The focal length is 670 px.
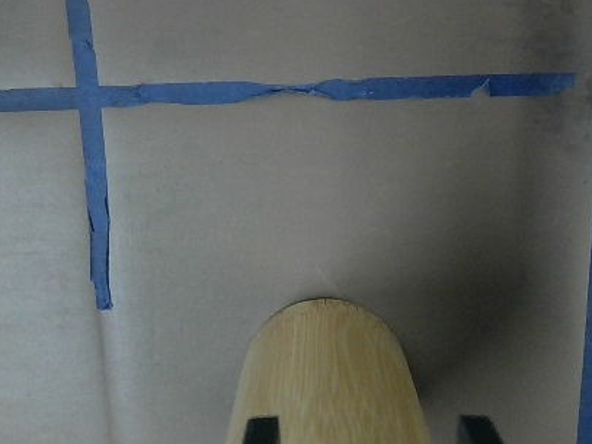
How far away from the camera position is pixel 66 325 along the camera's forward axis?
1.093ft

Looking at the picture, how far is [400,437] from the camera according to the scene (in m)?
0.222

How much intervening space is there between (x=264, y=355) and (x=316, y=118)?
0.108m

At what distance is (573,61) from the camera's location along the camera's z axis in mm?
294

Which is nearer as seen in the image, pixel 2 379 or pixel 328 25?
pixel 328 25

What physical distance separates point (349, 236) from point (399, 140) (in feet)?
0.166

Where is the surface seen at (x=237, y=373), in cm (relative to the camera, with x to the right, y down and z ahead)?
(-2.9, 7.5, 33.6)

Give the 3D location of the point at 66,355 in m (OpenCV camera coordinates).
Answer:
(-0.113, 0.066, 0.337)

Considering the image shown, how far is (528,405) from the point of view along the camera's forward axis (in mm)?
335

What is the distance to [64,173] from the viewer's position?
315 millimetres

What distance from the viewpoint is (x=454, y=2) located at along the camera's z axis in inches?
11.41

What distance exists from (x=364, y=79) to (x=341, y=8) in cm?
3.2

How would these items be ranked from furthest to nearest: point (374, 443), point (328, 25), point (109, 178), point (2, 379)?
point (2, 379)
point (109, 178)
point (328, 25)
point (374, 443)

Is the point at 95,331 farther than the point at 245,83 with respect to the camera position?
Yes

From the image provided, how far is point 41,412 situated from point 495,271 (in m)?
0.236

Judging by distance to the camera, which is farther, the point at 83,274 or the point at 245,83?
the point at 83,274

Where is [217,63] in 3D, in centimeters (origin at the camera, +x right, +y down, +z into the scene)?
(-3.5, -7.1, 30.0)

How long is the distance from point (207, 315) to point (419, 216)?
113mm

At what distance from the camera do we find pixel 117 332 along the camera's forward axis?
33.3 cm

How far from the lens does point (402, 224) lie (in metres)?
0.315

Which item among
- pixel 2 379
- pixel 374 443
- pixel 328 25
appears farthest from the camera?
pixel 2 379

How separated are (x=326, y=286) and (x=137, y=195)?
99mm

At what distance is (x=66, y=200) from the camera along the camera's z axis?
318mm
